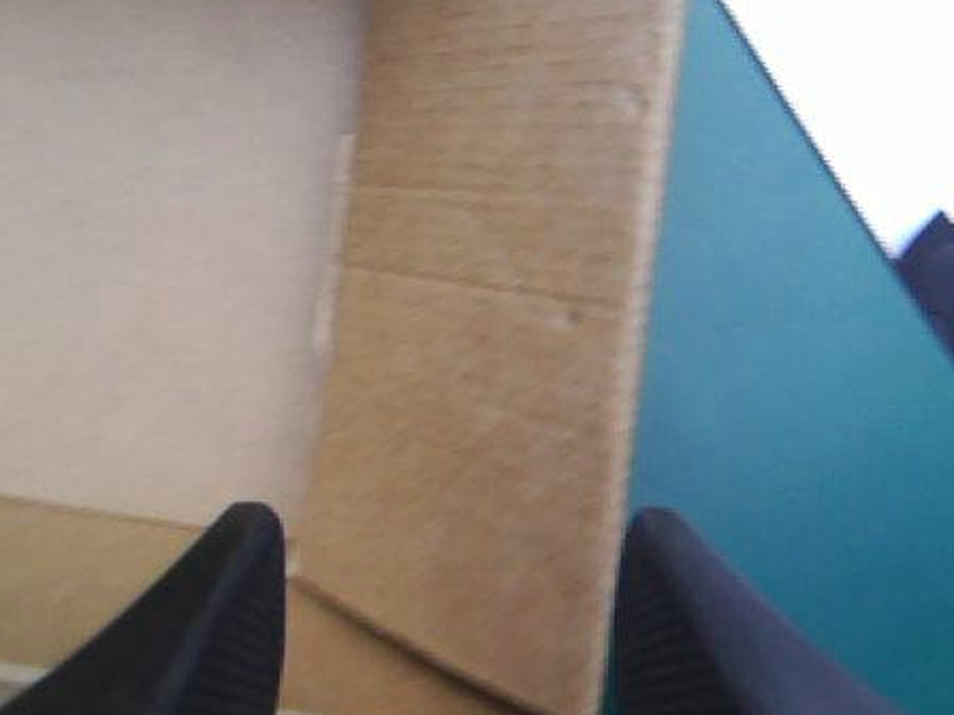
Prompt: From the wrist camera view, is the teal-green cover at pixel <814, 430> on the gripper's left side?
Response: no

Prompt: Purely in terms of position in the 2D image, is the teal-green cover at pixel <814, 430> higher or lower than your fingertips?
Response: In the 2D image, the teal-green cover at pixel <814, 430> appears higher than the fingertips.

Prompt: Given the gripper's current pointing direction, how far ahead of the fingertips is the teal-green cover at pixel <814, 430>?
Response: 6.4 in ahead.

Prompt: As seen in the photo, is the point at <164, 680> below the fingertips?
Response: Yes.

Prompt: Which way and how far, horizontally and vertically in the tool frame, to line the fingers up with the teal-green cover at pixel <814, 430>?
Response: You'd move 4.0 in right and 2.5 in down.

